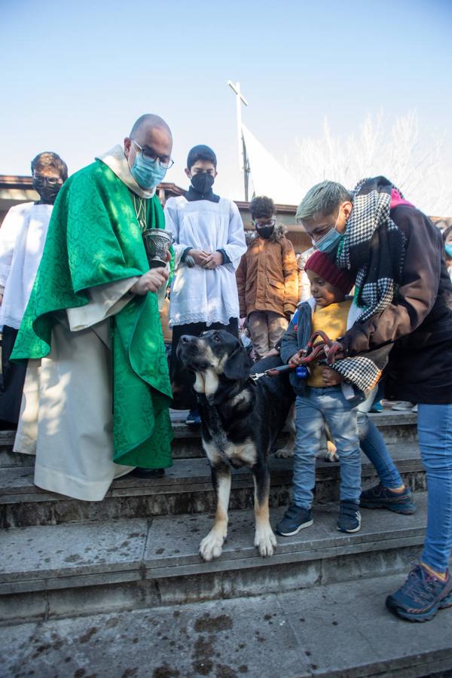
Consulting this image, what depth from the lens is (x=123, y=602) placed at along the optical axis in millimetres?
2248

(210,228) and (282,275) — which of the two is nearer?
(210,228)

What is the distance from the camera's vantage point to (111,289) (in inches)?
100

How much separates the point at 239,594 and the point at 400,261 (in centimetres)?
216

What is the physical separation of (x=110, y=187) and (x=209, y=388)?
1.59 meters

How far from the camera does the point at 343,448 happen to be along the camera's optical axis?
2520mm

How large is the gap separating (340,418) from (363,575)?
3.41 feet

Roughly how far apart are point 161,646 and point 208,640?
0.24 meters

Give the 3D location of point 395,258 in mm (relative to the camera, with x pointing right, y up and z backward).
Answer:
(877, 414, -1976)

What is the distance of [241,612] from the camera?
220cm

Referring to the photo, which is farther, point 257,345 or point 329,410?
point 257,345

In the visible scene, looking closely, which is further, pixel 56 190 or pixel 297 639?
pixel 56 190

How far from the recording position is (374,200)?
1979mm

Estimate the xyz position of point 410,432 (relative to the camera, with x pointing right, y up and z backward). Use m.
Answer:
(1.85, -0.94, -3.83)

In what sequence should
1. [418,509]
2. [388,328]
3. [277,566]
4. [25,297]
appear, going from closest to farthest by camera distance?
[388,328] < [277,566] < [418,509] < [25,297]

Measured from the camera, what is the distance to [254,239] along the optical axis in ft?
16.7

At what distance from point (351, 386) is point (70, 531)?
2107 millimetres

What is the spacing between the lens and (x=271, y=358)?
3355mm

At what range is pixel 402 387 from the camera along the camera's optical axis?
218cm

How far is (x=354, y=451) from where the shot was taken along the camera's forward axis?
8.21 ft

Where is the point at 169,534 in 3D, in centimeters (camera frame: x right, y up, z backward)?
(-37, -129, -252)

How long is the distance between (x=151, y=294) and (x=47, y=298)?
691mm

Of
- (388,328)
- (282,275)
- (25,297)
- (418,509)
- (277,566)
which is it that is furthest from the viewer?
(282,275)
